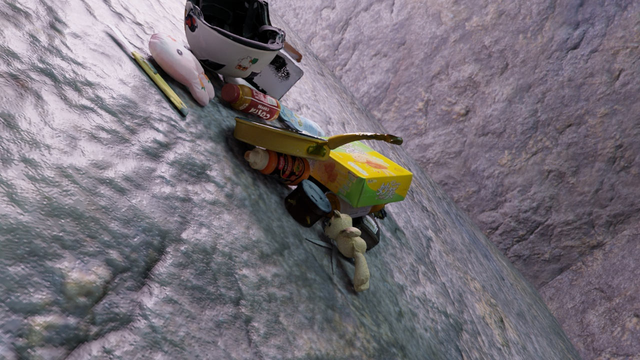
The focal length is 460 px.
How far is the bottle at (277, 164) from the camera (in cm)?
88.8
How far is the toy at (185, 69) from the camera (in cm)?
88.1
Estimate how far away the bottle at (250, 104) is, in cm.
104.3
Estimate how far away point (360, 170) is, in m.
0.96
